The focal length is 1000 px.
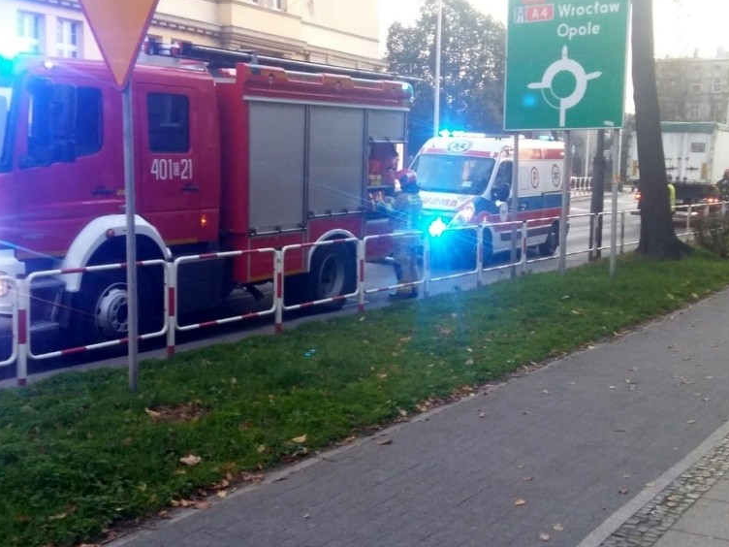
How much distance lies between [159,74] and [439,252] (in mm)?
5955

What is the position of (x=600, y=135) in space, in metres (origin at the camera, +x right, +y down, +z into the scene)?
(4.34, -2.54, 18.31)

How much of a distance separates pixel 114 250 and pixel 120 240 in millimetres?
131

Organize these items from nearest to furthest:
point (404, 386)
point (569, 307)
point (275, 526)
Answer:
point (275, 526)
point (404, 386)
point (569, 307)

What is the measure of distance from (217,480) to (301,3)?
3826cm

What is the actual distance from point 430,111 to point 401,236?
37.5 m

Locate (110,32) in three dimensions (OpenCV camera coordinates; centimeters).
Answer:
(-182, -173, 720)

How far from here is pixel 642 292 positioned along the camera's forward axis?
14518 millimetres

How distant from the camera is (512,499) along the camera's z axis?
237 inches

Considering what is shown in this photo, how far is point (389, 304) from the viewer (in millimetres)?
13549

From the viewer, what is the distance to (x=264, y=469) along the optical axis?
255 inches

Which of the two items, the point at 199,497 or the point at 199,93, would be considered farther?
the point at 199,93

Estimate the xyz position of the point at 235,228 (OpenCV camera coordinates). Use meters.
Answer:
(-1.55, -0.54, 11.97)

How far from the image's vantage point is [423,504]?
588cm

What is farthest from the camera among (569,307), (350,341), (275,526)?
(569,307)

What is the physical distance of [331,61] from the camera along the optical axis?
44.5 metres

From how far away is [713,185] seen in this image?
3641 cm

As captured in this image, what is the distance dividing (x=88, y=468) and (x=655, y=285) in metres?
11.1

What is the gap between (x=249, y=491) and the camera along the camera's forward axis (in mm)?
6079

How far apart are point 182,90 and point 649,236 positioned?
1100cm

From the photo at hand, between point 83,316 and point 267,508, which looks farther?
point 83,316

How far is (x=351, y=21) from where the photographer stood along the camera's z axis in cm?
4709

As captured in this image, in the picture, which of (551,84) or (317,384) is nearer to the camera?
(317,384)
